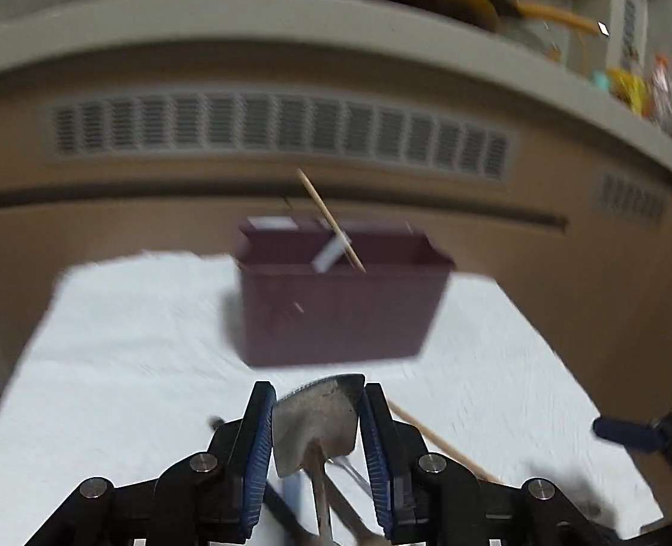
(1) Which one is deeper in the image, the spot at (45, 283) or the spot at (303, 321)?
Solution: spot at (45, 283)
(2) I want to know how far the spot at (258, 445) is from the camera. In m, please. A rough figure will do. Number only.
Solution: 0.08
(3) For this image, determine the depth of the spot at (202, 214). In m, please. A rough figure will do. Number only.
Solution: 0.41
